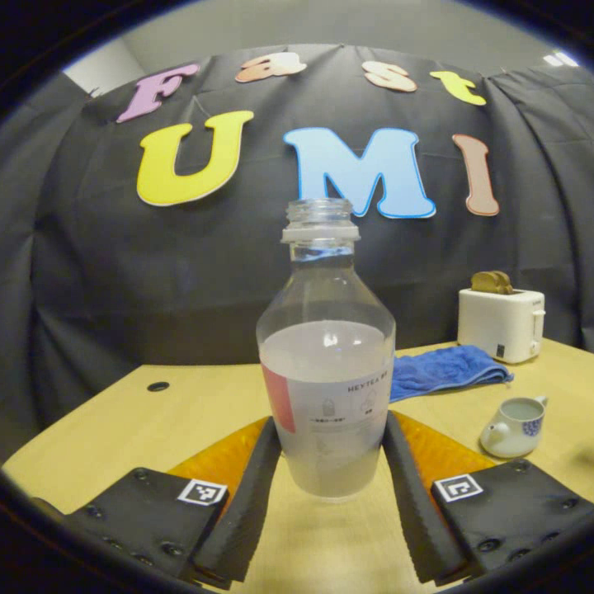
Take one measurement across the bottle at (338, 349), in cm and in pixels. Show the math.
Actual size: about 5.5 cm
Edge pixels: (259, 349), (393, 349)
Size in the image = 393 - 259 = 134 px
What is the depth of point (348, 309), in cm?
10.0
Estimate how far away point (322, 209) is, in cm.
9.8
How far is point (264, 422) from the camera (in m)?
0.130
